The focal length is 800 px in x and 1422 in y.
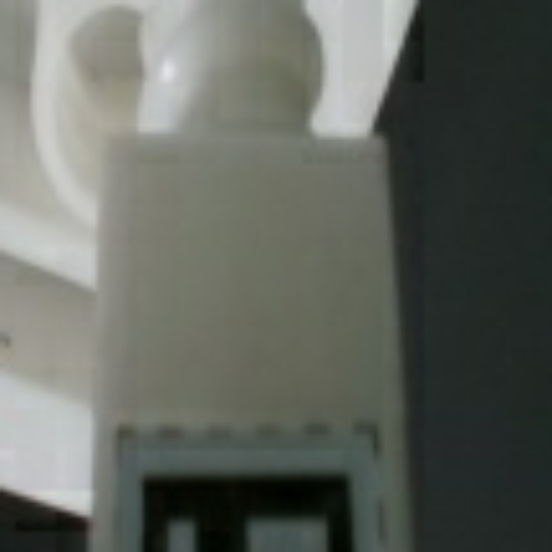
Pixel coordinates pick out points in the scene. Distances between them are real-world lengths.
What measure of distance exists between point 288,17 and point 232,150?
0.02 meters

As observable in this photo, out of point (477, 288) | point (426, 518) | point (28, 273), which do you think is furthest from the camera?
point (426, 518)

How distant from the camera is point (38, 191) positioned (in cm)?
15.8

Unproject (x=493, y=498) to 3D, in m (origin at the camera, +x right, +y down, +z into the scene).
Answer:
(0.064, 0.037, 0.247)

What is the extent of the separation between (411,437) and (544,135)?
6.0 cm

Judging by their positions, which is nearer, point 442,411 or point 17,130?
point 17,130

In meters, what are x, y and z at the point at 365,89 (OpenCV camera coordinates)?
(0.017, -0.020, 0.156)

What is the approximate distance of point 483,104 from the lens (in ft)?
0.64

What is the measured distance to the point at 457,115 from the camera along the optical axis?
0.20 m

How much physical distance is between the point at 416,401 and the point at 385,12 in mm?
92

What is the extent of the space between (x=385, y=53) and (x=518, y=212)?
0.07m

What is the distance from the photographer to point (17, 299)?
0.18m

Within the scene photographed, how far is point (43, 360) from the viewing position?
176 millimetres

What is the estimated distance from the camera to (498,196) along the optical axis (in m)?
0.21

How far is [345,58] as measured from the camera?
6.04 inches

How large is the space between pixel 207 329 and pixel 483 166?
0.14 meters

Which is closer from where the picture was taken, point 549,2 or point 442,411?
point 549,2

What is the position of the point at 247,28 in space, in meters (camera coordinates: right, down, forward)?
(-0.003, -0.015, 0.088)

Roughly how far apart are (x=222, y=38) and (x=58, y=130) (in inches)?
2.79

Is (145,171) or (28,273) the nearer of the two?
(145,171)

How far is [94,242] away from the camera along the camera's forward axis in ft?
0.53

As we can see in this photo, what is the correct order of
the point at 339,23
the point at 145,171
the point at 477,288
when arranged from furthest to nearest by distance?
the point at 477,288 > the point at 339,23 > the point at 145,171

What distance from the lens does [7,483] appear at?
0.18 m
